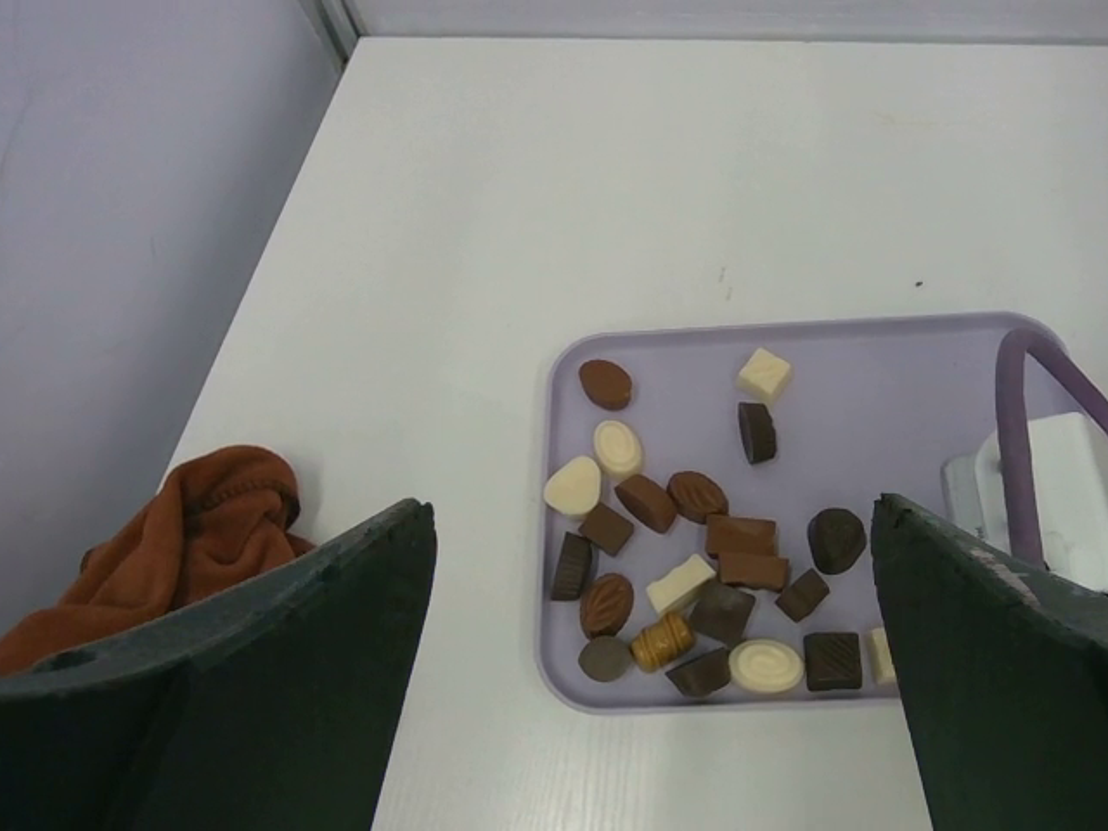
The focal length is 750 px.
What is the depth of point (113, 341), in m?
0.448
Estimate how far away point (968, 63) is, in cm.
57.5
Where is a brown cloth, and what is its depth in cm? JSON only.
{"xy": [208, 537], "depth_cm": 37.1}
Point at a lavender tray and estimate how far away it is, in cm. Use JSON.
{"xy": [880, 411], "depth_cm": 43.6}
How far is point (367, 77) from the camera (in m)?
0.614
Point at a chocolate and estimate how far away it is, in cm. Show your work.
Pixel: (835, 528)
Edges: (828, 510), (846, 570)
Size in the image = √((846 − 828)² + (570 − 510)²) = 63 px
True size ≈ 3.2 cm
Depth = focal length × true size ÷ size in the image = 750 × 3.2 ÷ 63 = 38.1 cm
